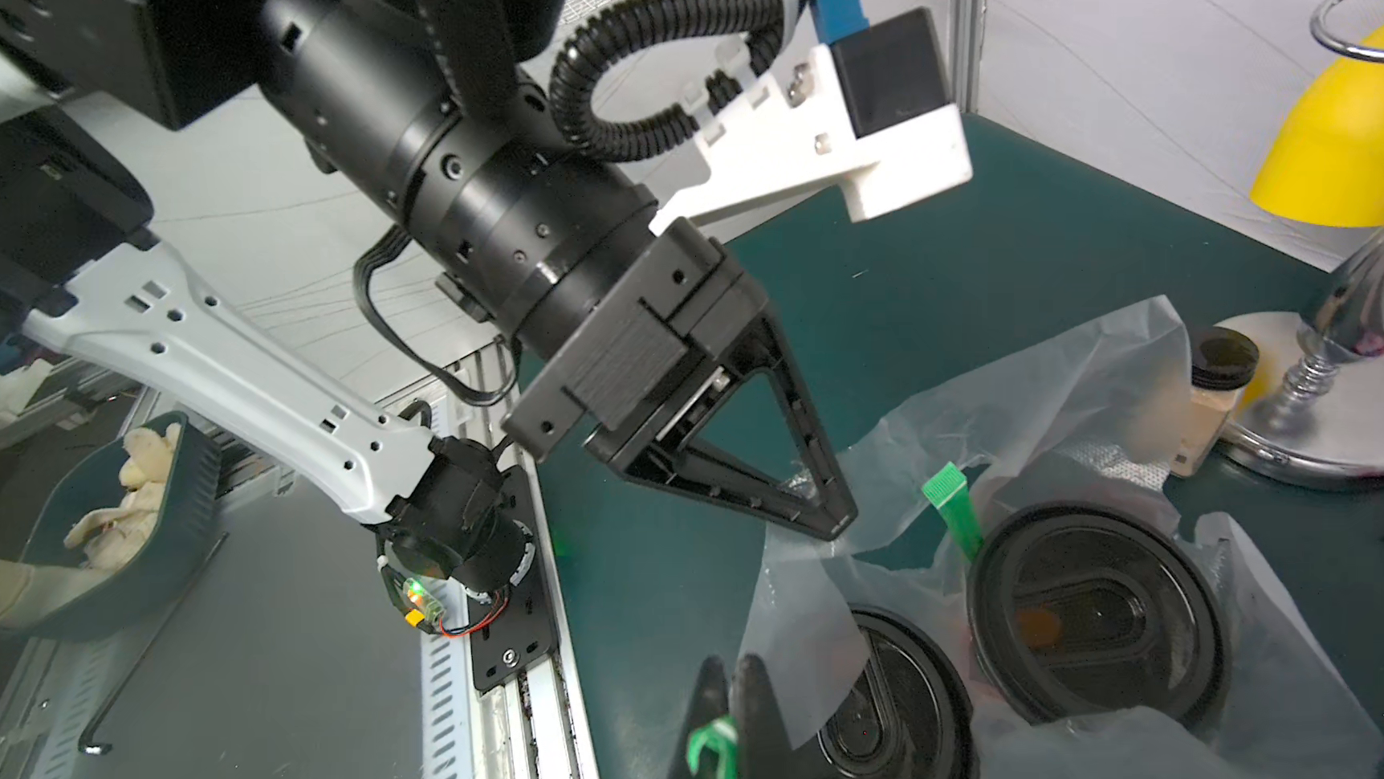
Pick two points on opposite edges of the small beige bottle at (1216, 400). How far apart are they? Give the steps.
True size ≈ 8.5 cm
Opposite edges: (1208, 453), (1228, 327)
Apparent size = sqrt((1228 - 1208)^2 + (453 - 327)^2) = 128 px
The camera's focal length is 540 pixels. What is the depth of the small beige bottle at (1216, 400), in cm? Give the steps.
Depth = focal length * true size / apparent size = 540 * 8.5 / 128 = 35.9 cm
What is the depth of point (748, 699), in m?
0.079
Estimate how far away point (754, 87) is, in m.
0.154
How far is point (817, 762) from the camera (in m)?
0.205
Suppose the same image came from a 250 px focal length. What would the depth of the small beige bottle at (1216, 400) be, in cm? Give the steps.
Depth = focal length * true size / apparent size = 250 * 8.5 / 128 = 16.6 cm
